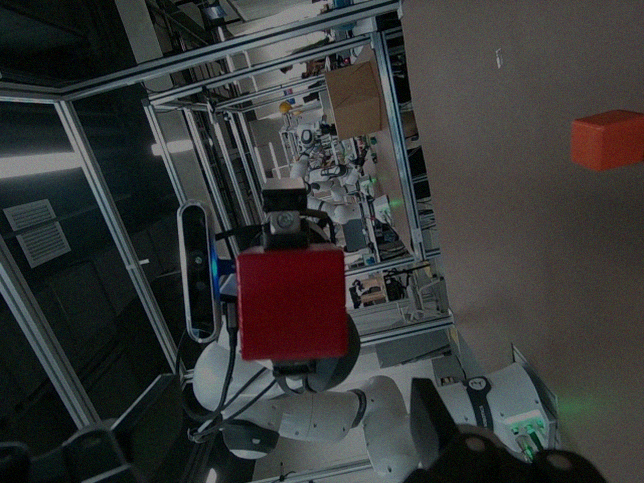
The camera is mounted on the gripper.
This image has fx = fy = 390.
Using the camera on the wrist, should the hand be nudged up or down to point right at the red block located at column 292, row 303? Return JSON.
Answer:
{"estimate": "up"}
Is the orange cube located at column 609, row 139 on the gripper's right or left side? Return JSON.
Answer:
{"estimate": "right"}
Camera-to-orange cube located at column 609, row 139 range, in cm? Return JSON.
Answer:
{"estimate_cm": 39.9}
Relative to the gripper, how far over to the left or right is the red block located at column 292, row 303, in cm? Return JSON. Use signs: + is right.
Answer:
{"right_cm": -0.8}
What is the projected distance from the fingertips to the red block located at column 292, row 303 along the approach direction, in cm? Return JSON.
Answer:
{"estimate_cm": 7.4}
